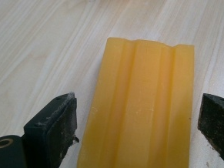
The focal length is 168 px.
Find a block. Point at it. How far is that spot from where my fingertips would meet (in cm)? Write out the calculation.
Where the fingertips would meet: at (137, 103), depth: about 11.4 cm
Block: at (141, 112), depth: about 11.4 cm
Ahead = object depth - fingertip depth = 11.4 - 11.4 = 0.0 cm
Right of the fingertips: about 0.3 cm
Down from the fingertips: about 0.6 cm
Distance = sqrt(ahead^2 + right^2 + down^2) = sqrt(0.0^2 + 0.3^2 + 0.6^2) = 0.7 cm
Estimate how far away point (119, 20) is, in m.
0.18
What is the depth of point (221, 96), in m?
0.15
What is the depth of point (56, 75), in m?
0.17
